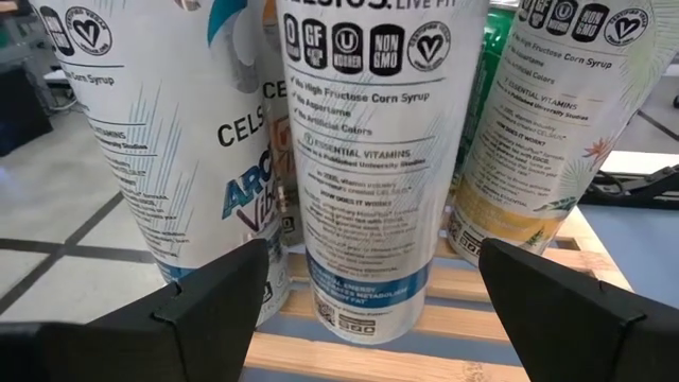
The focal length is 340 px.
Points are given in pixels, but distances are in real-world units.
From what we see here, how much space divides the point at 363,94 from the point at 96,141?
283.1 cm

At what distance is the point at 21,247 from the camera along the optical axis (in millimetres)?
1511

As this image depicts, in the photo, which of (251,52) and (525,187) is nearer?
(251,52)

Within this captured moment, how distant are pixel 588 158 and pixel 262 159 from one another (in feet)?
0.450

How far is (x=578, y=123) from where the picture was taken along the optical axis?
135 mm

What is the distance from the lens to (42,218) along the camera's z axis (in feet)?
5.511

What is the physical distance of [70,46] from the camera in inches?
3.41

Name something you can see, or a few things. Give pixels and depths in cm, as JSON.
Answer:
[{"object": "white can", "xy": [370, 159], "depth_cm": 9.9}]

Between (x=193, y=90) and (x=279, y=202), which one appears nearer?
(x=193, y=90)

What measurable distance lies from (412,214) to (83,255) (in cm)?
181.3

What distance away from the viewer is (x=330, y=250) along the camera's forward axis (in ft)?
0.408

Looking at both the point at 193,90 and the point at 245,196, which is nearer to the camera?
the point at 193,90

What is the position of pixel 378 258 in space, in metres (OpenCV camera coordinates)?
(0.013, 0.023, 0.122)

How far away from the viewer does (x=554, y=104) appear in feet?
0.436

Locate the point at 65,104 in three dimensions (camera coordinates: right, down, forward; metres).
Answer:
(-2.265, -0.731, 2.773)

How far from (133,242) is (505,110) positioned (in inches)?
69.48

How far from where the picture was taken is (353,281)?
0.420 feet

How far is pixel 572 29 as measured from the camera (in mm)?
117
